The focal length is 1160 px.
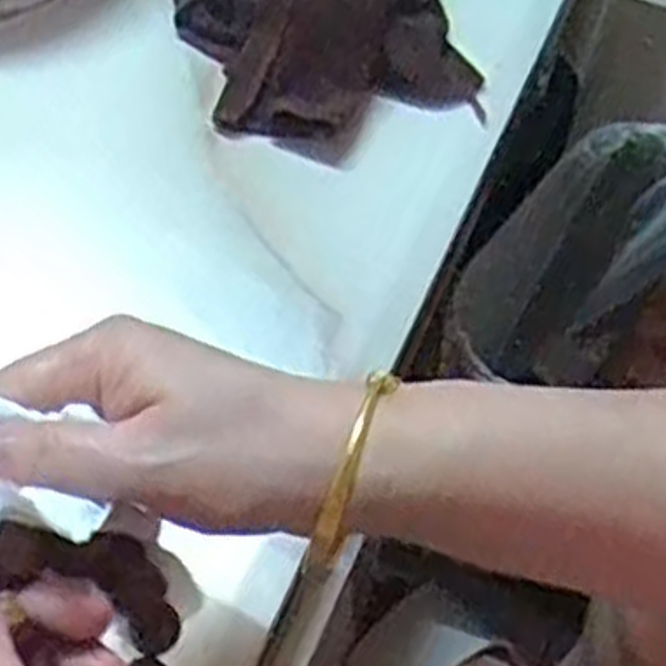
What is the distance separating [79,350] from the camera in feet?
1.135

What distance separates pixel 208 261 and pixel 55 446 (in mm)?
238

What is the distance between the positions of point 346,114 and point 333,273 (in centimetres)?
8.0

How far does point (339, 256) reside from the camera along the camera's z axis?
55.5 centimetres

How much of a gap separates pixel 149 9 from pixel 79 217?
129mm

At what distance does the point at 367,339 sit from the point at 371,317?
0.011 metres

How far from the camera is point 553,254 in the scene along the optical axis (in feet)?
2.762

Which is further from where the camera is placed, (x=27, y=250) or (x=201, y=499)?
(x=27, y=250)

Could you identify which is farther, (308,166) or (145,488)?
(308,166)

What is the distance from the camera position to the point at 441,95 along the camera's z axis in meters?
0.592

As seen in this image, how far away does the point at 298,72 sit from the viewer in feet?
1.880

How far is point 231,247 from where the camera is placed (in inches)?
21.79

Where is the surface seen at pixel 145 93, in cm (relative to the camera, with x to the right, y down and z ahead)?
(-9.6, -12.2, 59.3)

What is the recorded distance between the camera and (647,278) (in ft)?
2.714

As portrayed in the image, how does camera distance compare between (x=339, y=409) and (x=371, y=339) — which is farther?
(x=371, y=339)

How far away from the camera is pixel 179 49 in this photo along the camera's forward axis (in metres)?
0.606

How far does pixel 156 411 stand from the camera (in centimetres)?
32.6

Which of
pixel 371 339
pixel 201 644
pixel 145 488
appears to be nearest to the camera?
pixel 145 488

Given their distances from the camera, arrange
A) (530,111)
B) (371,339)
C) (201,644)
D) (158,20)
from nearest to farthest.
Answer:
(201,644) → (371,339) → (158,20) → (530,111)

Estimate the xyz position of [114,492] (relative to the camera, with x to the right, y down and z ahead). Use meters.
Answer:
(-0.062, 0.045, 0.325)

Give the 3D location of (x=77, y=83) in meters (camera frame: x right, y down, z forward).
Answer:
(-0.131, -0.128, 0.592)

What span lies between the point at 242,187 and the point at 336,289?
70 millimetres

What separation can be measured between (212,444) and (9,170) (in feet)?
0.982
